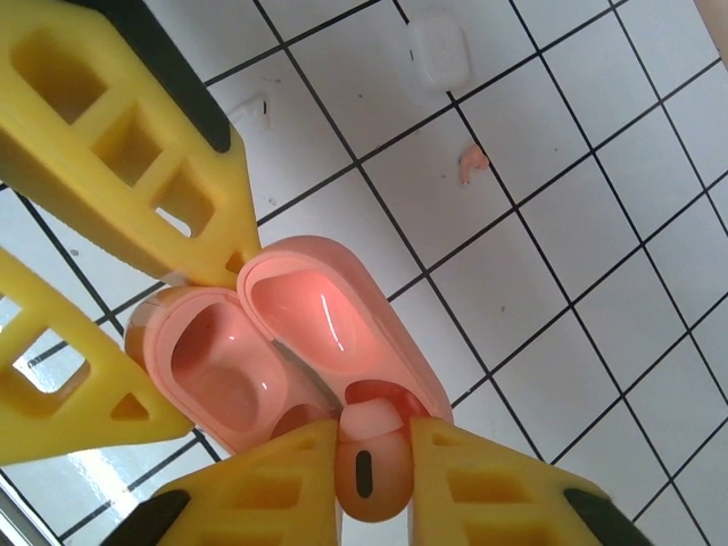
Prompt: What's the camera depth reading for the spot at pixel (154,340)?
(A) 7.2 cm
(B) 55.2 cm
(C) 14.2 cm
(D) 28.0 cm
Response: (A)

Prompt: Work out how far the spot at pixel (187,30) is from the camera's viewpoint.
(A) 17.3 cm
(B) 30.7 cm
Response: (B)

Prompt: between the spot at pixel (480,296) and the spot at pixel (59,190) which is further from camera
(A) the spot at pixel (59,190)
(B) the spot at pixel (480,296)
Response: (B)

